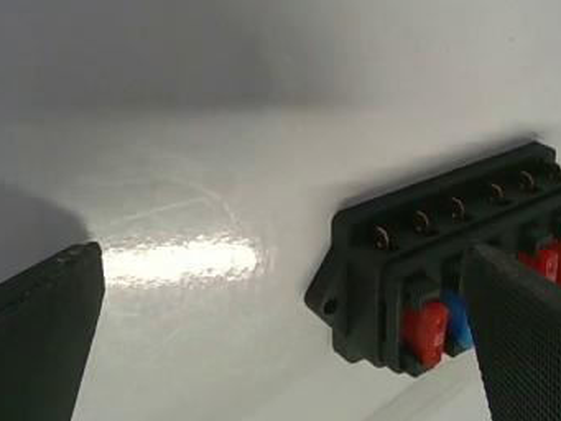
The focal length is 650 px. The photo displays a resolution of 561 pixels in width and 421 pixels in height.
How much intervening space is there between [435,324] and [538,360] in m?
0.067

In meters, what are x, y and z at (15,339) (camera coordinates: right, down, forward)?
(-0.043, 0.021, 0.105)

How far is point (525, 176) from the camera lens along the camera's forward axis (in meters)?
0.214

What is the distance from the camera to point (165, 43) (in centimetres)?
14.3

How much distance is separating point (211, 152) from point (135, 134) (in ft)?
0.068

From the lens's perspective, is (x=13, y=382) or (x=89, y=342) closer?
(x=13, y=382)

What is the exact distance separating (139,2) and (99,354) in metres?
0.088

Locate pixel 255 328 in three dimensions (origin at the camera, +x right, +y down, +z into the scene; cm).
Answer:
(-0.7, 3.4, 19.2)

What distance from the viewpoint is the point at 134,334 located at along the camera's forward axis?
169mm

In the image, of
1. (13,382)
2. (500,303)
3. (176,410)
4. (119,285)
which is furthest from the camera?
(176,410)

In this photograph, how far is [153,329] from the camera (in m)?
0.172

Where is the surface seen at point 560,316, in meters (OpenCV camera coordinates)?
(0.045, 0.017, 0.103)

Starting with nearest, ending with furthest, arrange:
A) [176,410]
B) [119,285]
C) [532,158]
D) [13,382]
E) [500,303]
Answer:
1. [13,382]
2. [500,303]
3. [119,285]
4. [176,410]
5. [532,158]

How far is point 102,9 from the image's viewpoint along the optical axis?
0.435ft

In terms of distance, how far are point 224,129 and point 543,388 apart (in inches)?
3.63

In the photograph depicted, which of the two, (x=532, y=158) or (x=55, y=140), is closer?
(x=55, y=140)

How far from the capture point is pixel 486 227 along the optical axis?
0.196m

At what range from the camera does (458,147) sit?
210 mm

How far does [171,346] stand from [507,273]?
93 mm

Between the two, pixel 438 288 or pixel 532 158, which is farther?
pixel 532 158

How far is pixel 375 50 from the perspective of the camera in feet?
0.578

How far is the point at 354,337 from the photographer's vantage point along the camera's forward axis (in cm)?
20.0

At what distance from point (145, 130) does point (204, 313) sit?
0.186 ft
